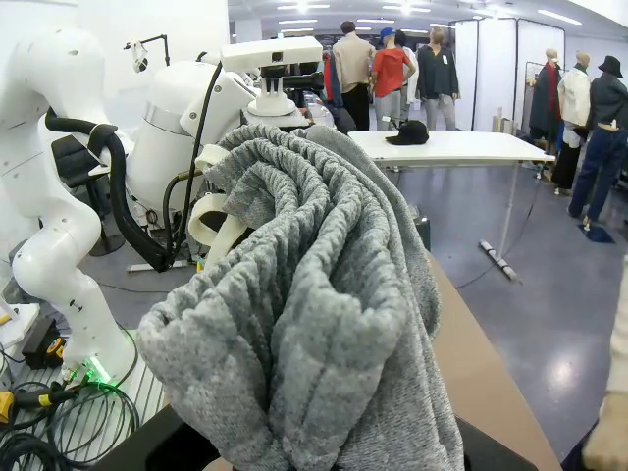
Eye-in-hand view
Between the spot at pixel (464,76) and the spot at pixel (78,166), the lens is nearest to the spot at pixel (78,166).
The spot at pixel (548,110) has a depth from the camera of 3.15 m.
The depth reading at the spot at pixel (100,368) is 0.67 m.
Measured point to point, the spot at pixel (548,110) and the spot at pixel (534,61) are 1.43 m apart.
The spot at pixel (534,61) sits 3.88 m from the camera.
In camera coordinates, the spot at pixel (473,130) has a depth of 5.24 m.
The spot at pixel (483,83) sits 4.80 m from the camera.
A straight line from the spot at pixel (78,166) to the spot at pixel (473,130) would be 5.48 m long.
